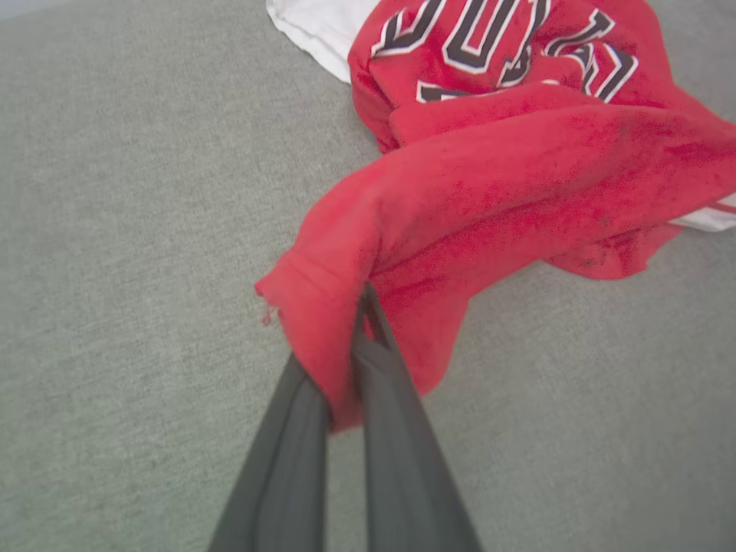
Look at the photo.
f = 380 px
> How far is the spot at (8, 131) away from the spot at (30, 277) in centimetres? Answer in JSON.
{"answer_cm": 10.5}
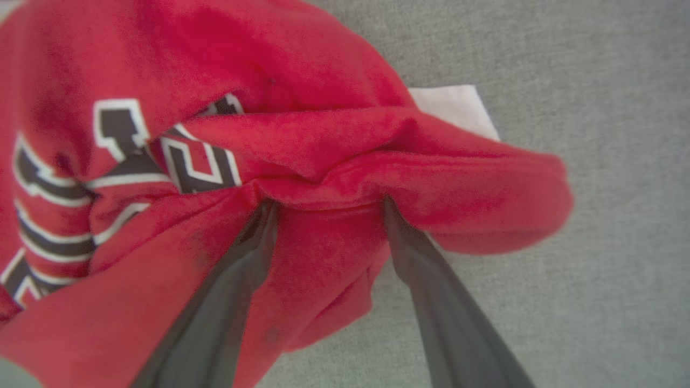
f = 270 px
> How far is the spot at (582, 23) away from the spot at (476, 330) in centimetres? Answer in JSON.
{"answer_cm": 11.7}
